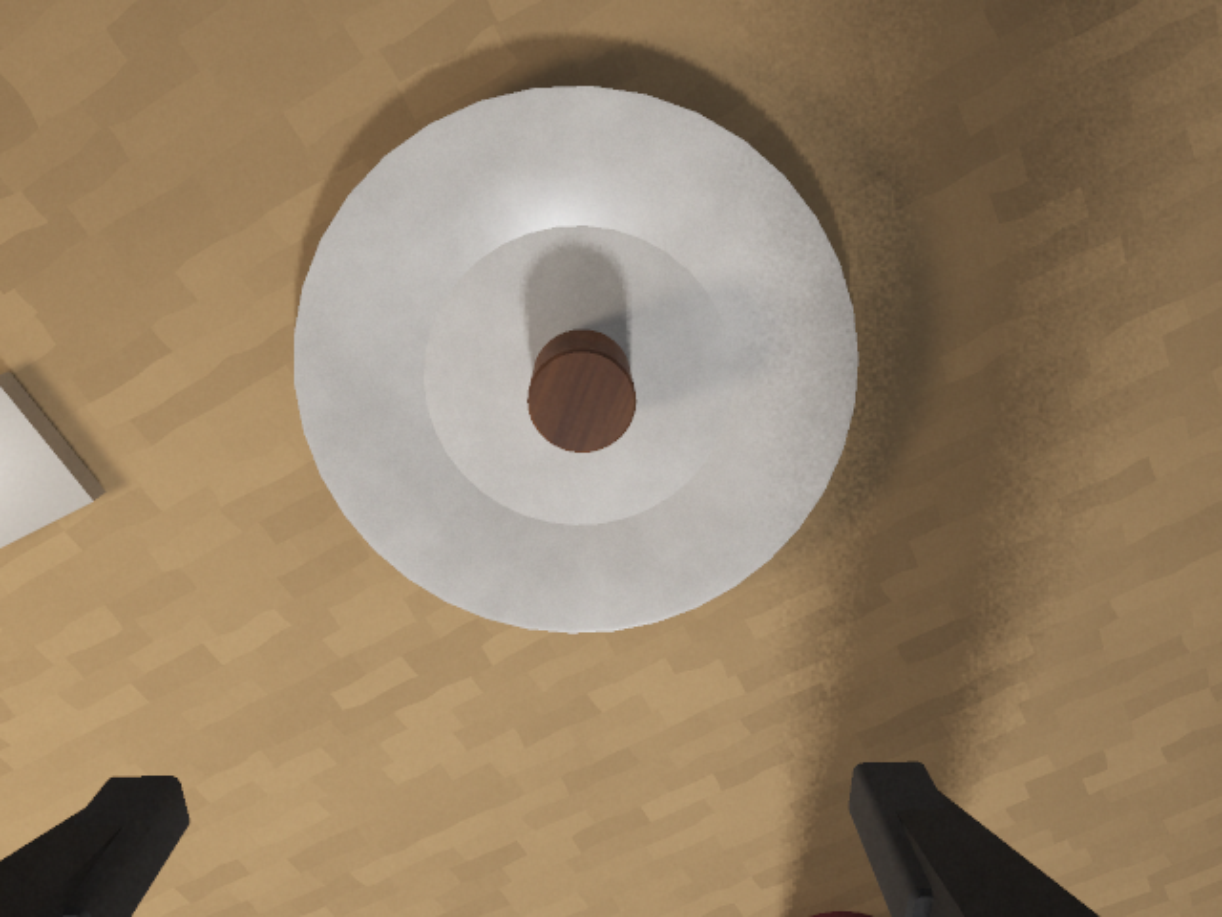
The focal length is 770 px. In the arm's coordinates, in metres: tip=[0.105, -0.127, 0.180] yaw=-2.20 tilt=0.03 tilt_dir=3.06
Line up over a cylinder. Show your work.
Cylinder: at (581, 392)
Going straight down, the gripper lands at: (562, 362)
Error right in the image ≈ 0.007 m
Error up in the image ≈ -0.011 m
Image right, in the arm's axes = (cos(yaw), sin(yaw)) = (cos(-2.20), sin(-2.20)) = (-0.589, -0.808)
Image up, in the arm's axes = (-sin(yaw), cos(yaw)) = (0.808, -0.589)
Move = error right · image right + error up · image up = 0.007 · (-0.589, -0.808) + (-0.011) · (0.808, -0.589) = (-0.013, 0.001) m
Target = tip + move = (0.105, -0.127) + (-0.013, 0.001) = (0.092, -0.126) m
Length of the move = √((-0.013)² + 0.001²) = 0.013 m
Already lined up (within 0.02 m)? 0.013 < 0.02, so yes
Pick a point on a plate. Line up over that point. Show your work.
Plate: at (531, 268)
Going straight down, the gripper lands at: (562, 362)
Error right in the image ≈ -0.012 m
Error up in the image ≈ 0.030 m
Image right, in the arm's axes = (cos(yaw), sin(yaw)) = (cos(-2.20), sin(-2.20)) = (-0.589, -0.808)
Image up, in the arm's axes = (-sin(yaw), cos(yaw)) = (0.808, -0.589)
Move = error right · image right + error up · image up = -0.012 · (-0.589, -0.808) + 0.030 · (0.808, -0.589) = (0.031, -0.008) m
Target = tip + move = (0.105, -0.127) + (0.031, -0.008) = (0.136, -0.135) m
Length of the move = √(0.031² + (-0.008)²) = 0.032 m
Already lined up (within 0.02 m)? 0.032 ≥ 0.02, so no
